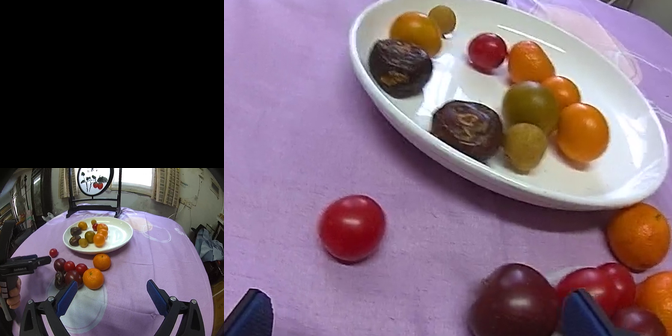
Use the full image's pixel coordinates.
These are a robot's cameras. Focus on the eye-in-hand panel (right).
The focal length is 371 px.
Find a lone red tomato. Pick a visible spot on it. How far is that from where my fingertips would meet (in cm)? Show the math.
Where the fingertips would meet: at (416, 288), depth ~ 13.1 cm
Lone red tomato: at (353, 228), depth ~ 15.4 cm
Forward = object depth - fingertip depth = 15.4 - 13.1 = 2.3 cm
Right of the fingertips ~ -2.6 cm
Down from the fingertips ~ -1.9 cm
Distance = sqrt(forward**2 + right**2 + down**2) = sqrt(2.3**2 + (-2.6)**2 + (-1.9)**2) = 4.0 cm
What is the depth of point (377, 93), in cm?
19.0
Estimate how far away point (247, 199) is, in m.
0.170
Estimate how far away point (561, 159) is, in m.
0.237
